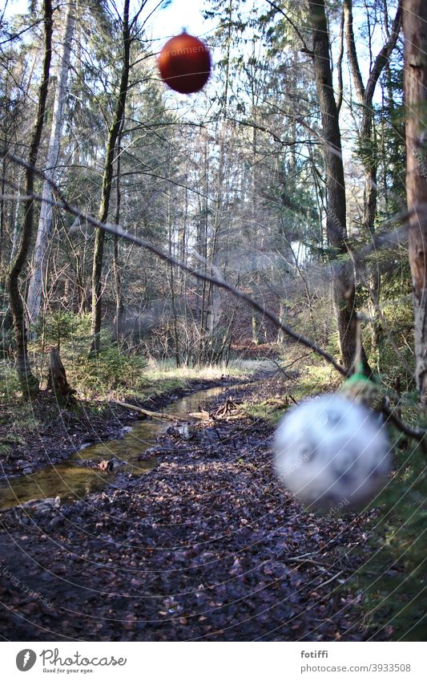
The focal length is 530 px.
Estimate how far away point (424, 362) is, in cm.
32.8
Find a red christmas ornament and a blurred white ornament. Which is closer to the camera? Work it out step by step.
Red christmas ornament: at (185, 63), depth ≈ 45.8 cm
Blurred white ornament: at (332, 453), depth ≈ 35.9 cm
Comparison: 35.9 < 45.8
Answer: blurred white ornament
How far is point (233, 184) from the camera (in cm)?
55.2
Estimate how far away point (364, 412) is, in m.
0.342
